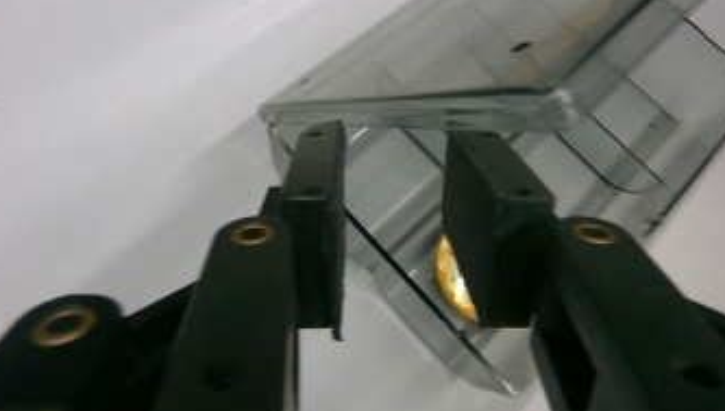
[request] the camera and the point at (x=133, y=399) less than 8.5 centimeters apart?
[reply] Yes.
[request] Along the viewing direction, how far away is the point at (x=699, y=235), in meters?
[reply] About 0.230 meters.
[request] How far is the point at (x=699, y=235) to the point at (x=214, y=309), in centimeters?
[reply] About 24.9 centimeters.
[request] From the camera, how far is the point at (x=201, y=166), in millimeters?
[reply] About 206 millimeters.
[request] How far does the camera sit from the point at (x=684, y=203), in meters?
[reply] About 0.236 meters.
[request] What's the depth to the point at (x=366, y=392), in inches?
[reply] About 7.4 inches.
